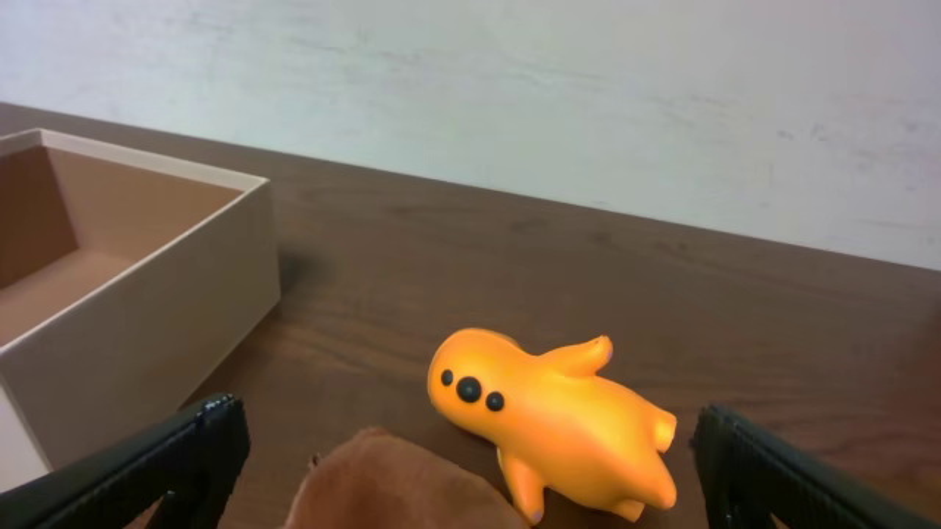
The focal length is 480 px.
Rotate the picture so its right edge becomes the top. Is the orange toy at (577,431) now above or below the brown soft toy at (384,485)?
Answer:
above
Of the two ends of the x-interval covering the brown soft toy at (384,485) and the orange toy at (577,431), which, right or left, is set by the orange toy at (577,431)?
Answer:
right
